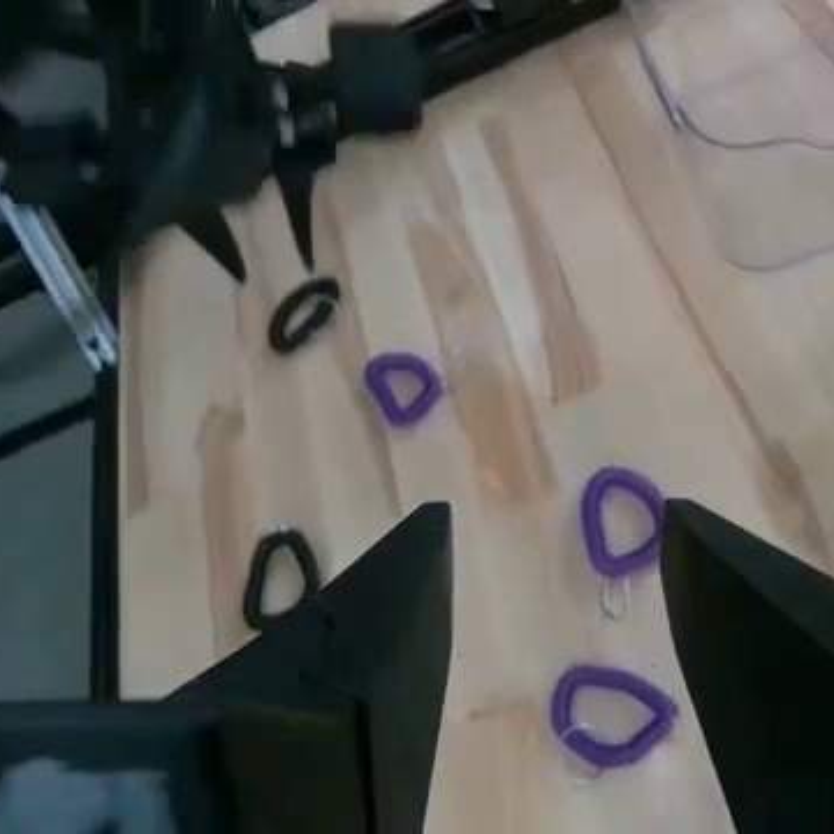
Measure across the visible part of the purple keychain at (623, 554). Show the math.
Actual span ≈ 7.2 cm
Opposite edges: (623, 469), (623, 615)
Apparent span = 615 − 469 = 146 px
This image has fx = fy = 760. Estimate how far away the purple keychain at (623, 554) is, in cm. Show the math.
Distance = focal length × actual span ÷ apparent span = 760 × 7.2 ÷ 146 = 37.5 cm
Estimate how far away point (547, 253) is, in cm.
46.3
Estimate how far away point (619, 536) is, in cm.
37.3
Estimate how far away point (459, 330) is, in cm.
46.0
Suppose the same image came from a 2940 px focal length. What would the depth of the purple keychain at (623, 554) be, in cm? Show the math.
Distance = focal length × actual span ÷ apparent span = 2940 × 7.2 ÷ 146 = 145.0 cm
